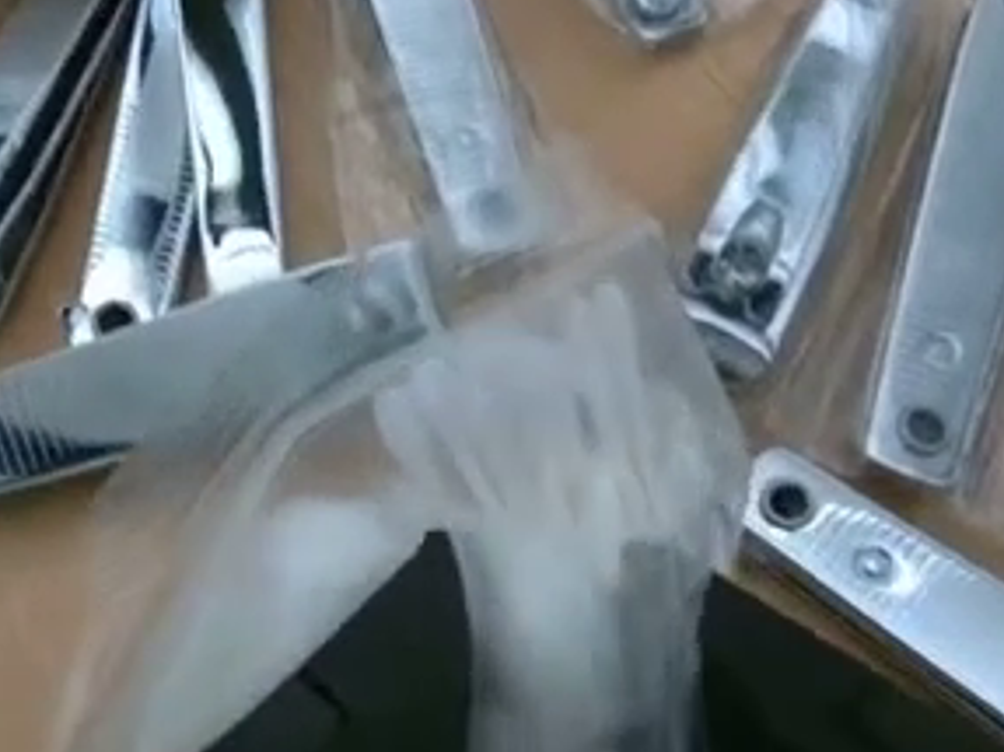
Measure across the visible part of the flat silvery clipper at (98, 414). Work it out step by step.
True size: about 1.4 cm
Edge pixels: (76, 349), (114, 461)
Apparent size = sqrt((114 - 76)^2 + (461 - 349)^2) = 118 px
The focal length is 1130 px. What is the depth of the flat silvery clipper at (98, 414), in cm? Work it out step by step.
Distance = focal length * true size / apparent size = 1130 * 1.4 / 118 = 13.4 cm
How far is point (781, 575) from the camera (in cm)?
12.7
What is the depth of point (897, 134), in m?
0.153
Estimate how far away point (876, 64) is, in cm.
15.3
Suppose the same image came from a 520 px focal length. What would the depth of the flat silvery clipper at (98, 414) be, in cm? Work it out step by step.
Distance = focal length * true size / apparent size = 520 * 1.4 / 118 = 6.2 cm
